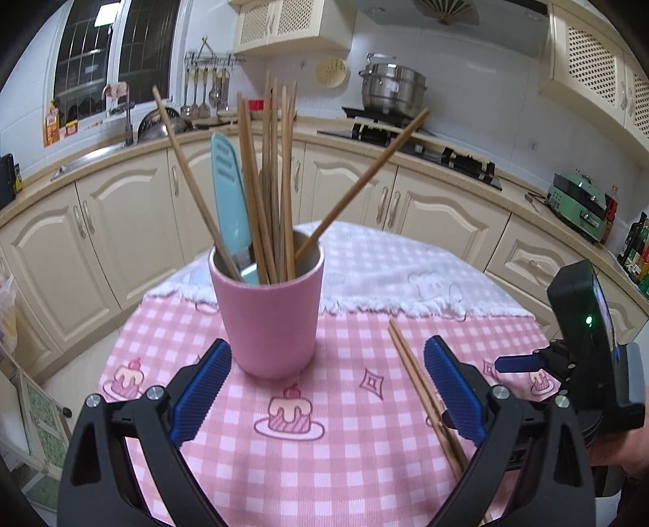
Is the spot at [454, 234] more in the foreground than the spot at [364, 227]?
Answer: Nope
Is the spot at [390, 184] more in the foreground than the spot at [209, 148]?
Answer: Yep
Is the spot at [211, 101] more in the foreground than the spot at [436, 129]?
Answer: Nope
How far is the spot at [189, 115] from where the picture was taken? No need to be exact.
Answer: 121cm
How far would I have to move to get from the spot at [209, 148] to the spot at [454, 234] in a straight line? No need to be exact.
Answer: 110cm
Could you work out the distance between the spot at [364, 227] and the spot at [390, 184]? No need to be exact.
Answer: 46cm
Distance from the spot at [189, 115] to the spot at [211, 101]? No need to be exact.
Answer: 19cm
